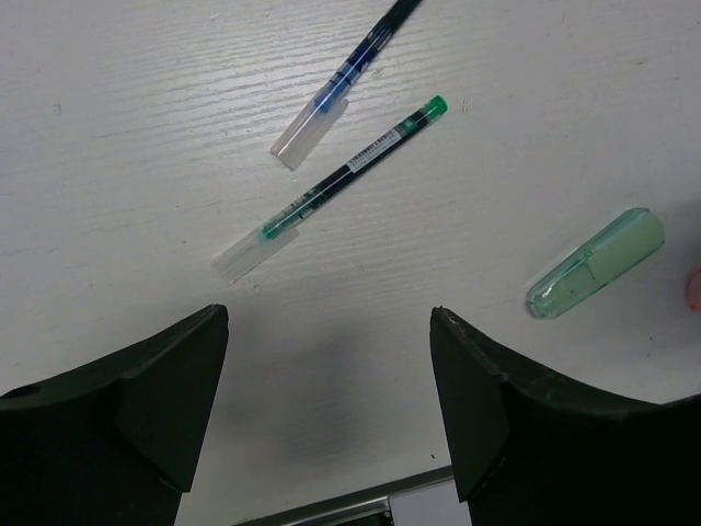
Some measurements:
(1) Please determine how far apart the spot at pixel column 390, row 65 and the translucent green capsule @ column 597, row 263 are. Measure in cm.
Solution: about 15.6 centimetres
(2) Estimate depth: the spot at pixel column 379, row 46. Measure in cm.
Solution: about 21.0 centimetres
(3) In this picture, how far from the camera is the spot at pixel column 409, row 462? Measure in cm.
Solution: about 25.4 centimetres
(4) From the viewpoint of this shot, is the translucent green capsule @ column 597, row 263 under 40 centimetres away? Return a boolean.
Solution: true
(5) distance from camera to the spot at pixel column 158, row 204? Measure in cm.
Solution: about 21.1 centimetres
